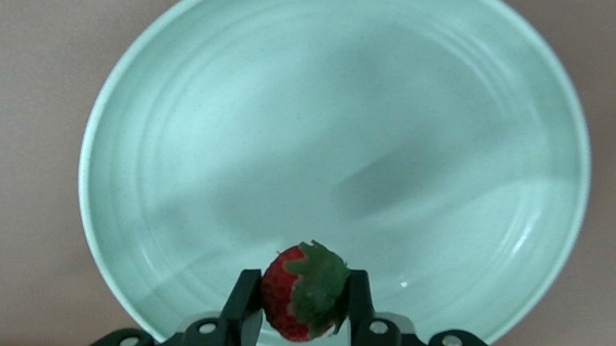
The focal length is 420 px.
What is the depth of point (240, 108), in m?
0.170
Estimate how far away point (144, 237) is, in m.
0.174
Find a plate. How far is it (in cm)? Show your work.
Location: (359, 103)
Edges: (83, 144), (588, 149)
Size in the image = √((588 - 83)² + (149 - 144)²) = 505 px
True size ≈ 18.8 cm
Distance from the camera = focal length × true size / size in the image = 420 × 18.8 / 505 = 15.6 cm
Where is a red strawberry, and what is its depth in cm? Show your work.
Location: (302, 283)
Edges: (305, 242), (305, 341)
Size in the image = 341 - 242 = 99 px
True size ≈ 3.2 cm
Distance from the camera = focal length × true size / size in the image = 420 × 3.2 / 99 = 13.6 cm
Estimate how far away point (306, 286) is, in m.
0.138
